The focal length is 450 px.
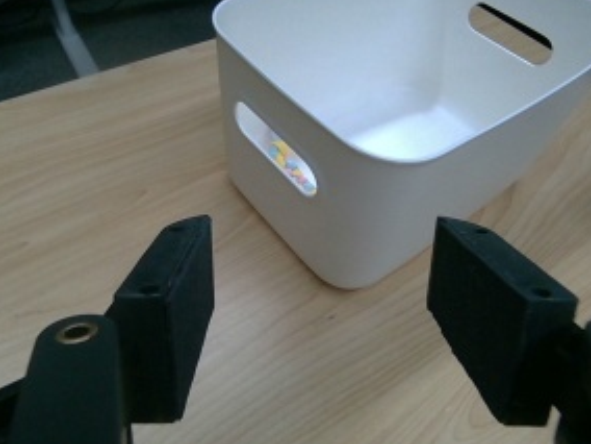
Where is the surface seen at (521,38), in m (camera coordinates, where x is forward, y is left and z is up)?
(0.588, -0.288, 0.235)

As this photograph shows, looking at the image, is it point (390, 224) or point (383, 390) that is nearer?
point (390, 224)

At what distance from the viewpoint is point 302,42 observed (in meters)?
0.37

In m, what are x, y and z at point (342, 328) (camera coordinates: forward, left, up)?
(0.324, -0.033, -0.076)

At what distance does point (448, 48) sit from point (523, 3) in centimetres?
7.8

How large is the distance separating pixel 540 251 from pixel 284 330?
0.23m

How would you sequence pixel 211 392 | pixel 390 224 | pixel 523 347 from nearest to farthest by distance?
pixel 523 347 → pixel 390 224 → pixel 211 392

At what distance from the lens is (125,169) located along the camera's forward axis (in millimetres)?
392

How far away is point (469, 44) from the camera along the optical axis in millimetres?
423

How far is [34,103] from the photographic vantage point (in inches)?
16.95

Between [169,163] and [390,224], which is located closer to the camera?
[390,224]

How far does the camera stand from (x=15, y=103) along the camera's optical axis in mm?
428

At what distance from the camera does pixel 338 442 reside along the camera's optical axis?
278 millimetres

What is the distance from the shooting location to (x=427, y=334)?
1.076 feet

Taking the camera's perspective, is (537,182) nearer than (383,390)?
No

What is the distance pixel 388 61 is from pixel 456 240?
401 millimetres

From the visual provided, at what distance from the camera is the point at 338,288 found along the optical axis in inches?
13.49

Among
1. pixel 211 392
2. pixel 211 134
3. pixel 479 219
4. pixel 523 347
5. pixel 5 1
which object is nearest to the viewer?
pixel 523 347

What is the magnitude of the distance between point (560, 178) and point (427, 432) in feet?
0.95

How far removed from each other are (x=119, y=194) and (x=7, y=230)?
0.09 m

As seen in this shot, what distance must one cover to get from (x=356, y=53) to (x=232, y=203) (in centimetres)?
18.3

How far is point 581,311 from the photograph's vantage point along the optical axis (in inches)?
13.88

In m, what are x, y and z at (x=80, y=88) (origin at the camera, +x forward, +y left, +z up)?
(0.450, 0.219, 0.135)
